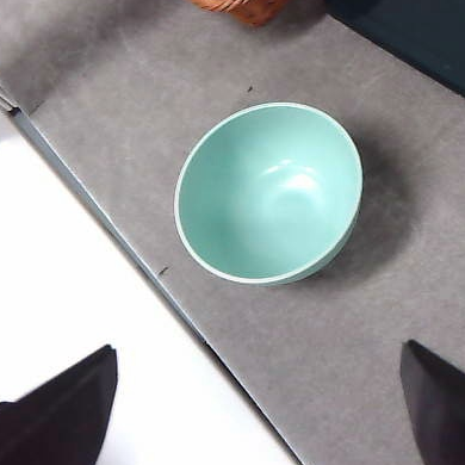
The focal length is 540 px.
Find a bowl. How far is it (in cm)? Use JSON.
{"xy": [270, 193], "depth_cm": 37.9}
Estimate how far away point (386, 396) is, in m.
0.316
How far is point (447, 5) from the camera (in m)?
0.387
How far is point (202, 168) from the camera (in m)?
0.356
